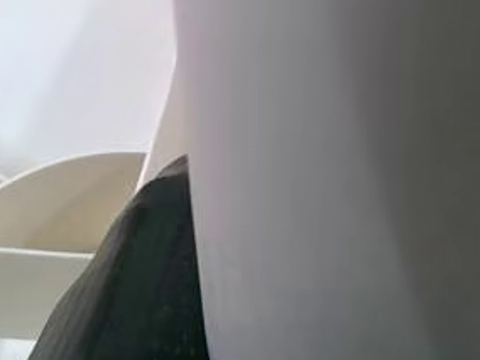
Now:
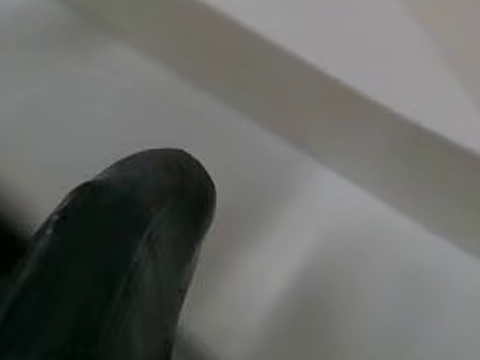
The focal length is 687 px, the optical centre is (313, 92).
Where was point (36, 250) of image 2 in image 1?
on the gripper
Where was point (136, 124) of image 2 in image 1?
out of view
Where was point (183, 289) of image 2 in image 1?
on the gripper
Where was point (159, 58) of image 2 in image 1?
out of view
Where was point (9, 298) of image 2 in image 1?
on the gripper
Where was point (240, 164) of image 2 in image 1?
out of view
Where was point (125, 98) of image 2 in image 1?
out of view
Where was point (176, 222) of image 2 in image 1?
on the gripper
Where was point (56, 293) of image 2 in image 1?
on the gripper
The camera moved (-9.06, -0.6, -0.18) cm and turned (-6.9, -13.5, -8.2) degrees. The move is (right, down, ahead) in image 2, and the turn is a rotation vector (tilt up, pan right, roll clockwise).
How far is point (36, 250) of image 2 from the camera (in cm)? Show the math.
Same point in image 1: it moves with the camera, so can't triangulate
Estimated depth ~ 6.9 cm
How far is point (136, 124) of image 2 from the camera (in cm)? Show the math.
Same point in image 1: out of view, so can't triangulate
Estimated depth ~ 19.1 cm
